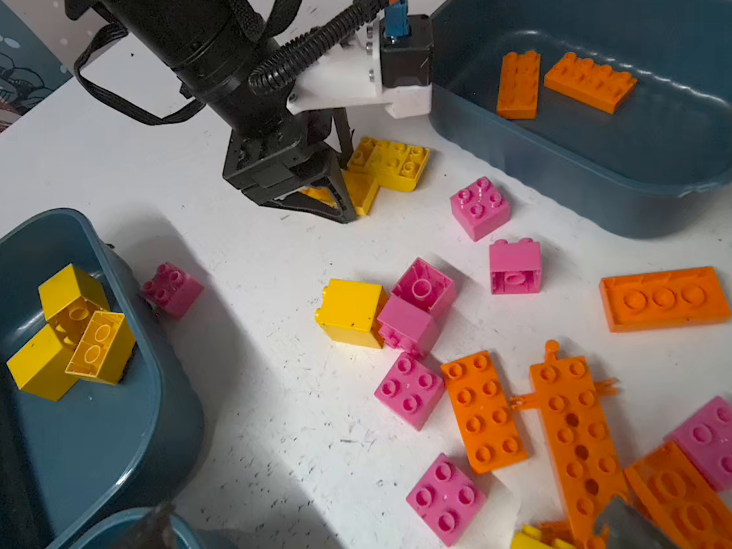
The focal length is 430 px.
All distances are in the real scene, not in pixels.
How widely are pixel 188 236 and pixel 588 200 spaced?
330 mm

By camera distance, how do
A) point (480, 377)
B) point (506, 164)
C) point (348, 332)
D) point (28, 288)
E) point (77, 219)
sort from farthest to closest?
point (28, 288), point (77, 219), point (506, 164), point (348, 332), point (480, 377)

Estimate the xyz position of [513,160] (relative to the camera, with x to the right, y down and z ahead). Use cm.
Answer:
(10.6, -7.6, 30.5)

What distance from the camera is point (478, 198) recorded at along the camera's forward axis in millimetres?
313

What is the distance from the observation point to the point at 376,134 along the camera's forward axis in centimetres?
39.9

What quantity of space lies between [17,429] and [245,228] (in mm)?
225

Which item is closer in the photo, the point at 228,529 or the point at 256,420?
the point at 228,529

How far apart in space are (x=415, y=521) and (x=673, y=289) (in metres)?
0.20

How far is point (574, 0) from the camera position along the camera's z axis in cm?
35.0

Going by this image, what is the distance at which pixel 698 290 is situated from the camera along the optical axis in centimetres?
24.7

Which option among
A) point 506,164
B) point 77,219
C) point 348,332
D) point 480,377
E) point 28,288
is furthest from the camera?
point 28,288

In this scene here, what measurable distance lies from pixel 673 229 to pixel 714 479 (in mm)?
139

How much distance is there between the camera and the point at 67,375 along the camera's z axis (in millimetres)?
349

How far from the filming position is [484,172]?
0.35 metres

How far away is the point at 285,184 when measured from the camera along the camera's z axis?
29.4 centimetres

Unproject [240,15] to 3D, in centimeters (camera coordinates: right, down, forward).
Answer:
(-6.8, -13.3, 24.4)

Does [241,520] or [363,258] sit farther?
[363,258]

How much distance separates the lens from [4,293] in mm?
381

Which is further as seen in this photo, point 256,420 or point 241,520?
point 256,420

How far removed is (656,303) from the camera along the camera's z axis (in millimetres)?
253

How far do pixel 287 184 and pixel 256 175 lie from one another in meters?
0.02

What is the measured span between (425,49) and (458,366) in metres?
0.18

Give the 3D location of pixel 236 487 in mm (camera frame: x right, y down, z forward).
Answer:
(-82, 129, 286)
